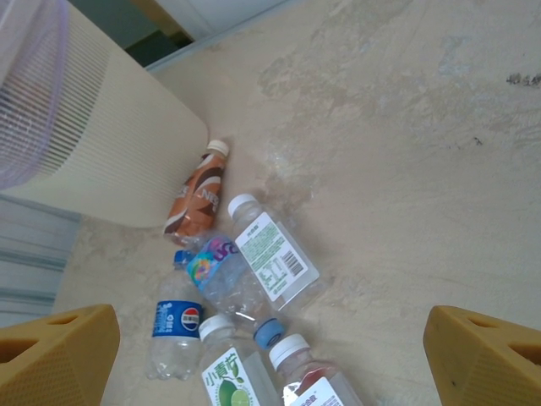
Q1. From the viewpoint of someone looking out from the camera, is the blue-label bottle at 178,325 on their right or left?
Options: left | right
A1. left

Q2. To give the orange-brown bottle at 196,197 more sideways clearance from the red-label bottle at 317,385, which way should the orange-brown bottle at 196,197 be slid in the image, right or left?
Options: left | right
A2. left

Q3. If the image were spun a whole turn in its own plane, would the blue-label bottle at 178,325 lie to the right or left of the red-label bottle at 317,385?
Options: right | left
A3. left

